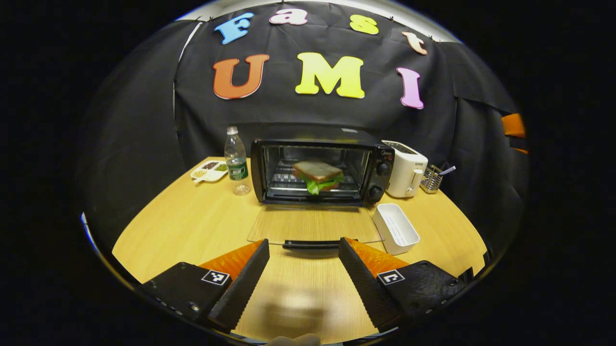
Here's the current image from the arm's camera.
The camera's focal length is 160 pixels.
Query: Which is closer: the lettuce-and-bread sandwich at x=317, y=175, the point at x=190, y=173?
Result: Checking the lettuce-and-bread sandwich at x=317, y=175 against the point at x=190, y=173, the one with less depth is the lettuce-and-bread sandwich at x=317, y=175.
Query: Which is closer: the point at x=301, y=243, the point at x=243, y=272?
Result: Checking the point at x=301, y=243 against the point at x=243, y=272, the one with less depth is the point at x=243, y=272.
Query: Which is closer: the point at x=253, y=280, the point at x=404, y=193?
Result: Checking the point at x=253, y=280 against the point at x=404, y=193, the one with less depth is the point at x=253, y=280.
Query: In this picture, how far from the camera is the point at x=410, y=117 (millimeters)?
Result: The z-distance from the camera to the point at x=410, y=117 is 642 mm.
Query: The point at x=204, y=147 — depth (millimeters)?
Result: Measured from the camera, the point at x=204, y=147 is 699 mm away.
